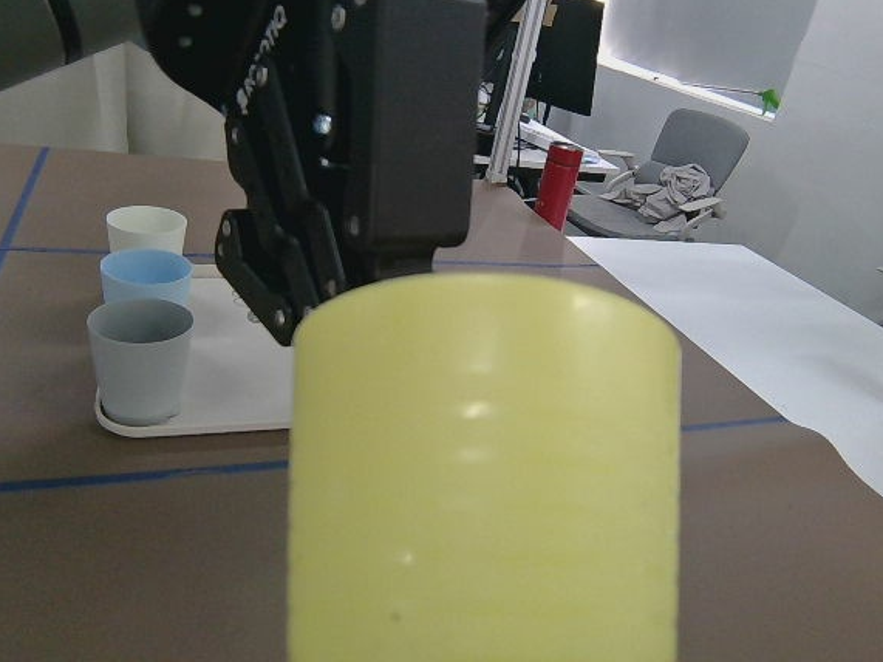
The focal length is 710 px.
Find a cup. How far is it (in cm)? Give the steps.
Pixel: (149, 398)
Endpoints: (139, 299), (139, 424)
Apparent size = 424 - 299 = 125 px
Actual size ≈ 10.1 cm
Distance from the camera = focal length · actual size / apparent size = 710 · 10.1 / 125 = 57.4 cm
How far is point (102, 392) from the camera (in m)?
0.560
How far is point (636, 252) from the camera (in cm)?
154.6
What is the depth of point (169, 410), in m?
0.583
